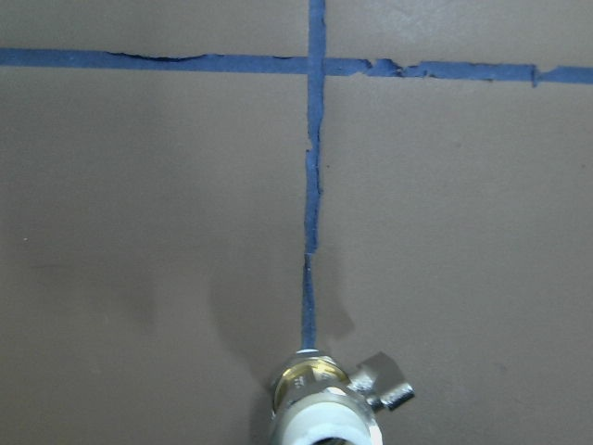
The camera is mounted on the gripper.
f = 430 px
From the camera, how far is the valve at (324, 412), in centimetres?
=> 15.2 centimetres
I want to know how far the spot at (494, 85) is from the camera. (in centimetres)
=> 24.5 centimetres
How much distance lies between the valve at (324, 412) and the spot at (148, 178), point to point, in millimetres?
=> 155 millimetres
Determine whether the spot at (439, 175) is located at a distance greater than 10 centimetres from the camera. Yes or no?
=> Yes
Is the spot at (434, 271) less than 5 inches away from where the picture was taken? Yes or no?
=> No
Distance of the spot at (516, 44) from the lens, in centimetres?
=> 24.6 centimetres
